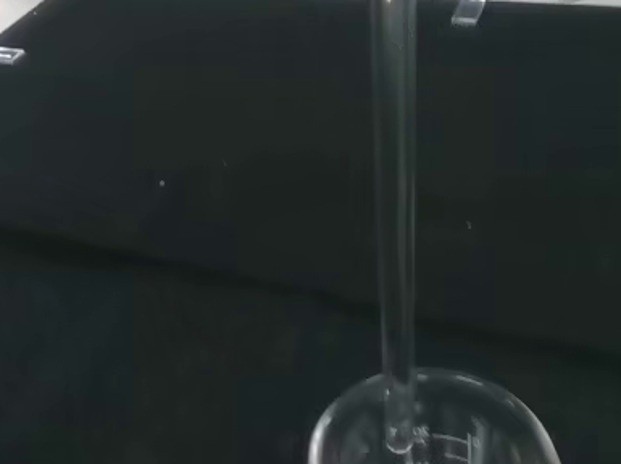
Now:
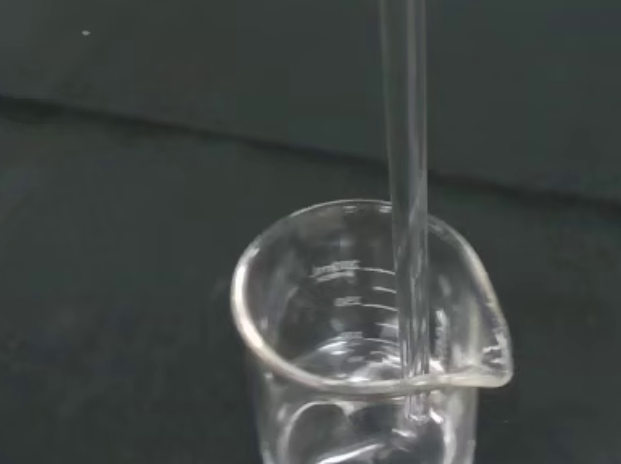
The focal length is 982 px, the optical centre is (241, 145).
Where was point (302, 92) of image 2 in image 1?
[368, 246]
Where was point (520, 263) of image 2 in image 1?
[587, 427]
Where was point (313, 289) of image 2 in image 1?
[384, 453]
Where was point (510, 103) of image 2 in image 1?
[573, 263]
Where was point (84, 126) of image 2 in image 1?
[159, 275]
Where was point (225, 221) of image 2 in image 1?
[294, 374]
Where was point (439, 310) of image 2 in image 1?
out of view
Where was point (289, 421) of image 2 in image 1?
out of view
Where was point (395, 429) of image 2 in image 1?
out of view
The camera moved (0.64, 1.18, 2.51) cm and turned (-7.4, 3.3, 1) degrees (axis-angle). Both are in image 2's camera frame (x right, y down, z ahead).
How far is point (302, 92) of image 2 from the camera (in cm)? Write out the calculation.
Match in image 1: (368, 246)
Lens distortion: small
Without the rotation = (368, 246) rotated by (7.4, -3.3, -1) degrees = (311, 117)
Shift in y = 117 - 92 = 25 px
Pixels from centre = 117 - 145 = -28 px
Depth = (focal length * move down - pixels from centre * move ahead) / shift = (982 * 1.18 - (-28) * 2.51) / 25 = (1158.76 - (-70.28)) / 25 = 1229.04 / 25 = 49.2 cm
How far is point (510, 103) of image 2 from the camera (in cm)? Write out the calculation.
Match in image 1: (573, 263)
Lens distortion: small
Without the rotation = (573, 263) rotated by (7.4, -3.3, -1) degrees = (510, 129)
Shift in y = 129 - 103 = 26 px
Pixels from centre = 129 - 145 = -16 px
Depth = (focal length * move down - pixels from centre * move ahead) / shift = (982 * 1.18 - (-16) * 2.51) / 26 = (1158.76 - (-40.16)) / 26 = 1198.92 / 26 = 46.1 cm
